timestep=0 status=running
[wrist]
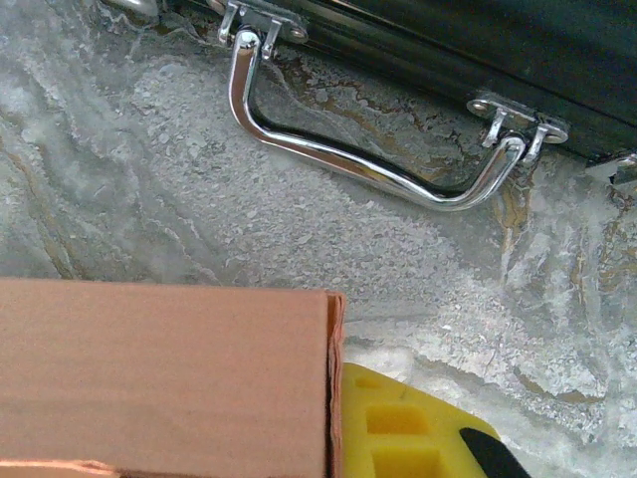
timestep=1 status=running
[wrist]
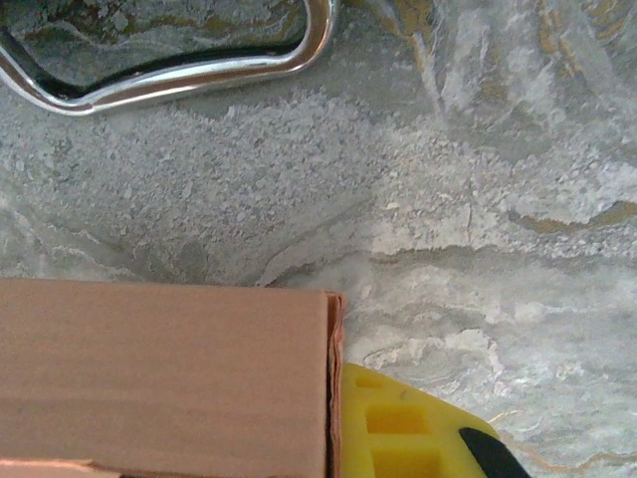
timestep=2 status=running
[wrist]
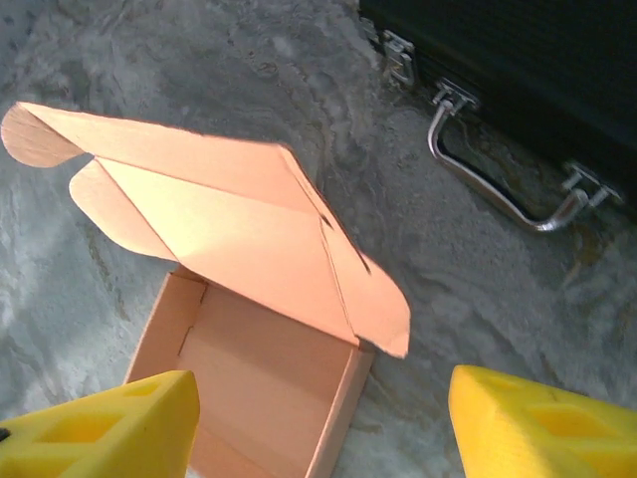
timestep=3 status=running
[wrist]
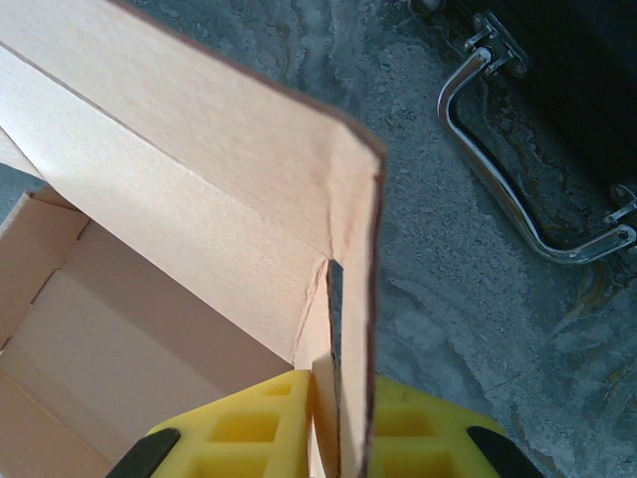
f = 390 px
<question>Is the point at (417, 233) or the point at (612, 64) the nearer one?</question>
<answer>point at (612, 64)</answer>
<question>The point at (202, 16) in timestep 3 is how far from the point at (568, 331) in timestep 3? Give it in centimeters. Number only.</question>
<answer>25.6</answer>
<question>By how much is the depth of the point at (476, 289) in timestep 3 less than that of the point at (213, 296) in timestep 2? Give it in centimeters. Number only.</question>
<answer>12.1</answer>
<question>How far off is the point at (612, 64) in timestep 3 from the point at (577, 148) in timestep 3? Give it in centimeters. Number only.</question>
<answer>4.3</answer>
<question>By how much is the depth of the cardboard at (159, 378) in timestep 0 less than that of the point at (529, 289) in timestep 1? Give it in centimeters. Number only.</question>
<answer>5.3</answer>
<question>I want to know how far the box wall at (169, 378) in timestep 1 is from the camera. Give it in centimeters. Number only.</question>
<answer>5.9</answer>
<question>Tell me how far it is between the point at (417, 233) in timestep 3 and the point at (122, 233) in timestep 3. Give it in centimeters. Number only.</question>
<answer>13.9</answer>
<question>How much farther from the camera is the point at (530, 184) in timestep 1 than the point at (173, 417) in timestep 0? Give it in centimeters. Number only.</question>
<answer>5.2</answer>
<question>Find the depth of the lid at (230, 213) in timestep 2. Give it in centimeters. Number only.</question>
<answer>17.7</answer>
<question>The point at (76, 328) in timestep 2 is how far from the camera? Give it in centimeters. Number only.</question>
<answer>35.9</answer>
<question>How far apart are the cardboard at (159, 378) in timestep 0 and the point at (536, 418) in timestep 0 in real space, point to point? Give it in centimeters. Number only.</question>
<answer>15.7</answer>
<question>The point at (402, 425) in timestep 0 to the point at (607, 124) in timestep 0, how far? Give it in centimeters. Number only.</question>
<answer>11.4</answer>
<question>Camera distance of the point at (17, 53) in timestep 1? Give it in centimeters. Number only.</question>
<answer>11.3</answer>
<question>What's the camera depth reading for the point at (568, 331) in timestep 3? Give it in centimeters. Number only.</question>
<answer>18.0</answer>
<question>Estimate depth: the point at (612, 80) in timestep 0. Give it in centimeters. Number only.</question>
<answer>10.7</answer>
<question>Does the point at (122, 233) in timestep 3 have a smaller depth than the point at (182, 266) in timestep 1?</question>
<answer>No</answer>
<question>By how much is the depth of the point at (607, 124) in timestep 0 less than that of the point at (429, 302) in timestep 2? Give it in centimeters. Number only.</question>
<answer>12.7</answer>
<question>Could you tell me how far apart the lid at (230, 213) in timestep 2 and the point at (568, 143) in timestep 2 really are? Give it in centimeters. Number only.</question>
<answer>17.5</answer>
